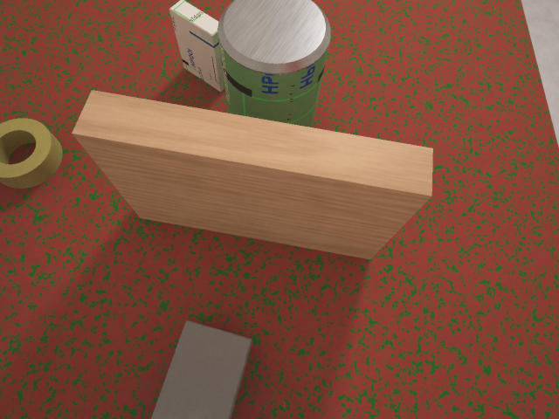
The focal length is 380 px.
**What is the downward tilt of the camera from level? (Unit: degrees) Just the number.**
67

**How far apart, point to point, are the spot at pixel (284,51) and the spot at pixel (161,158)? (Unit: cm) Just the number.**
10.2

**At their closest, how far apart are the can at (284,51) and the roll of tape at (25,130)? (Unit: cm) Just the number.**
14.4

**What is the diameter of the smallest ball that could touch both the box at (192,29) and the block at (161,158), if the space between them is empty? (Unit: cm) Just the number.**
10.6

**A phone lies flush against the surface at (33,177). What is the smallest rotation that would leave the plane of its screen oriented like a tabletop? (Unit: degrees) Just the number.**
90

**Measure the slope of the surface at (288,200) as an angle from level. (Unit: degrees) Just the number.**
90

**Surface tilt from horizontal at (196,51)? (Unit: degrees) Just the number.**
90

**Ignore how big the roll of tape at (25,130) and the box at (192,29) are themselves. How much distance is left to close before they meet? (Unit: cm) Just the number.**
13.1

